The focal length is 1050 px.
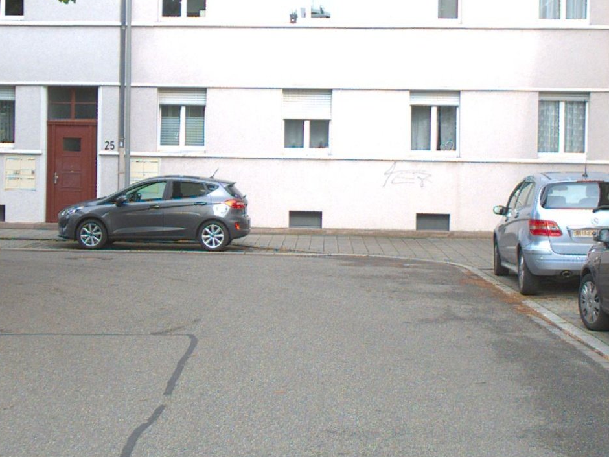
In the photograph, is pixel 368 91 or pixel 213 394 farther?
pixel 368 91

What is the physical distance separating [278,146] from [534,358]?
1637 centimetres

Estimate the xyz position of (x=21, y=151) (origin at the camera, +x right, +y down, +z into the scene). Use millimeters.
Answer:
(-6889, -1790, 25101)

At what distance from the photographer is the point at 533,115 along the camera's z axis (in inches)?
984

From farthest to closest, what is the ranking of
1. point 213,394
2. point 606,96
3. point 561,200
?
point 606,96
point 561,200
point 213,394

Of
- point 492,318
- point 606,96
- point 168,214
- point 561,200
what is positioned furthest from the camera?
point 606,96

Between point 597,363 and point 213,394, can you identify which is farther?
point 597,363

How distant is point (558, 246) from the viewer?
45.8ft

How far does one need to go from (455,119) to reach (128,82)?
790 centimetres

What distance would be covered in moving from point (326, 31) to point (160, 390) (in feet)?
60.4

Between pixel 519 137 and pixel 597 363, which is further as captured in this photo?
pixel 519 137

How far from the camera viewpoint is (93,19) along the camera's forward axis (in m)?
24.9

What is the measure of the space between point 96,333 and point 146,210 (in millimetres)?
11294

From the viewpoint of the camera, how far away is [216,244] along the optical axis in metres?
21.2

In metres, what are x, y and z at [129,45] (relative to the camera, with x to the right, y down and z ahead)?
(-4.02, -4.00, 23.70)

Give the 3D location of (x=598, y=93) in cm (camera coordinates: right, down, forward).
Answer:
(691, -305, 2495)

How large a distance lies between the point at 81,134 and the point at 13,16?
6551 millimetres

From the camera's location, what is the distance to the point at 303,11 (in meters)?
25.4

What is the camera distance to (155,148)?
25.1m

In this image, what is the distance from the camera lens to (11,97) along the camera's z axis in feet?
82.8

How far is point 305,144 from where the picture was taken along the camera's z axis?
993 inches

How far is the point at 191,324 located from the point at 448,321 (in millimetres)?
2738

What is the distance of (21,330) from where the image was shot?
10.2 m
